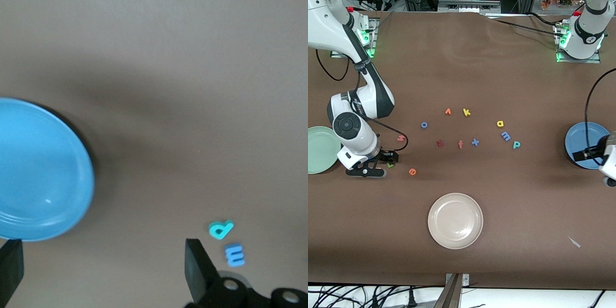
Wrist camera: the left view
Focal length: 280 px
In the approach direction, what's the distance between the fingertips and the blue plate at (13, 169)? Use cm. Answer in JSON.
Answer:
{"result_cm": 20.1}
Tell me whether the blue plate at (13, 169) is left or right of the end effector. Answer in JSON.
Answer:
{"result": "left"}
